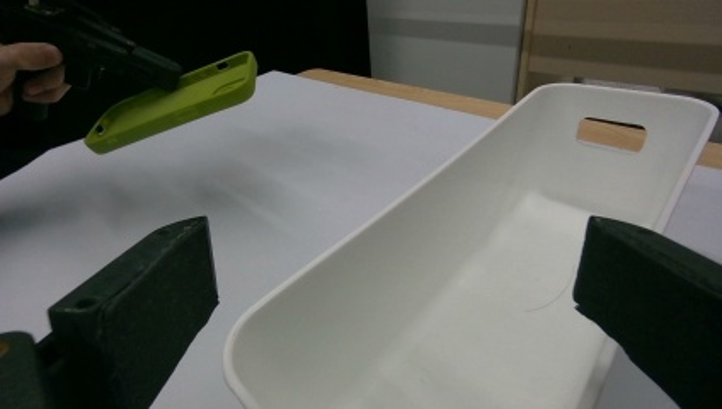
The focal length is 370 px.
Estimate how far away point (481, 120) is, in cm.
44.4
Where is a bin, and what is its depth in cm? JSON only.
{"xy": [530, 239], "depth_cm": 26.9}
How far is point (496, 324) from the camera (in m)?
0.21
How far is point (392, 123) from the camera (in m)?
0.47
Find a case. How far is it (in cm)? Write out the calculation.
Location: (174, 101)
Opposite edges: (86, 138), (256, 72)
Span in pixels = sqrt((256 - 86)^2 + (138 - 72)^2) = 182 px
True span ≈ 15.4 cm
Distance = focal length * true span / span in pixels = 370 * 15.4 / 182 = 31.3 cm
